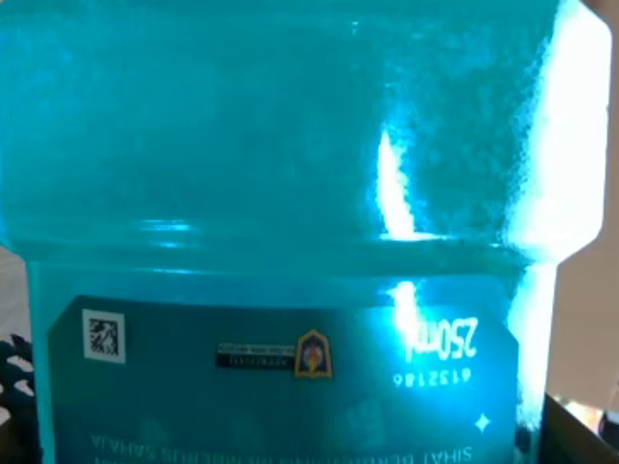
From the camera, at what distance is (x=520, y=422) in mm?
70

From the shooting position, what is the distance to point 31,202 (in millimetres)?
63

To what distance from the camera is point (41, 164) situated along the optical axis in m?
0.062

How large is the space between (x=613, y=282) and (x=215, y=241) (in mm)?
788

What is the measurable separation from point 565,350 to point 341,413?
0.816m

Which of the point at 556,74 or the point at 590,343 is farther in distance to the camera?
the point at 590,343

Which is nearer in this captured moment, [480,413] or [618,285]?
[480,413]

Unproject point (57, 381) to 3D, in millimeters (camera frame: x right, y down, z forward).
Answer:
(-31, 18, 67)

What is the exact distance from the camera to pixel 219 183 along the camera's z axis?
60 millimetres

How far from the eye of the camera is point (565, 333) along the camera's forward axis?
778 mm

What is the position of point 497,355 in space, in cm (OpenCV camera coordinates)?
(2.2, 1.4, 6.5)

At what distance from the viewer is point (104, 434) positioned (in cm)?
6.5

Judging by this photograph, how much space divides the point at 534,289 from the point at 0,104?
6.6 cm

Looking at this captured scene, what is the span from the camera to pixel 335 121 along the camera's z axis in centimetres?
5.8

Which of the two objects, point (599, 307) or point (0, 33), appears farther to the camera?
point (599, 307)

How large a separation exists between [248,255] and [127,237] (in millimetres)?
14

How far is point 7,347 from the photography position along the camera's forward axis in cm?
12.6

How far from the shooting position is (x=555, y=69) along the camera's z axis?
61 millimetres

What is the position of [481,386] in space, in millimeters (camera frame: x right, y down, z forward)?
(20, 18, 65)

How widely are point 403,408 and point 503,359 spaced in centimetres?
1.4
